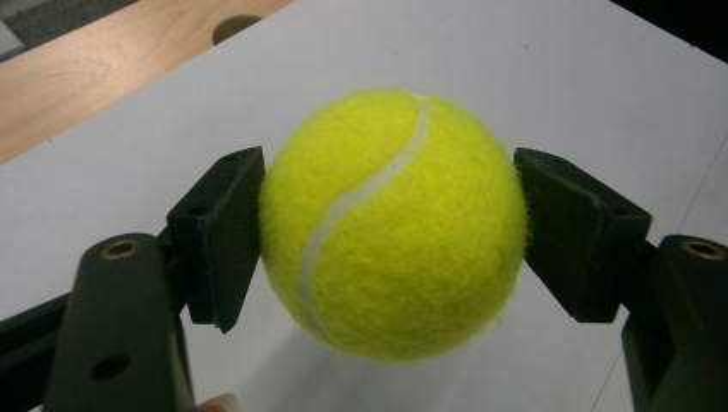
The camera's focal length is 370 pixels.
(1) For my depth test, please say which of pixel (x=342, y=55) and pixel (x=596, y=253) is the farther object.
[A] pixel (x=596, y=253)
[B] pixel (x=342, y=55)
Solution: B
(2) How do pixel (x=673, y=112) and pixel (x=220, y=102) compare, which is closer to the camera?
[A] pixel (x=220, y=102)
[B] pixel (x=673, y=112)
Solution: A
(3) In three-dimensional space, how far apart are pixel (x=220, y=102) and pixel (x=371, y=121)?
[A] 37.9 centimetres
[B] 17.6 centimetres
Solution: B
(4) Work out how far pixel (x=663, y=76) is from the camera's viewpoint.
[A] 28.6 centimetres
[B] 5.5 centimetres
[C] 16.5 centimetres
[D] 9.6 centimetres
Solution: A
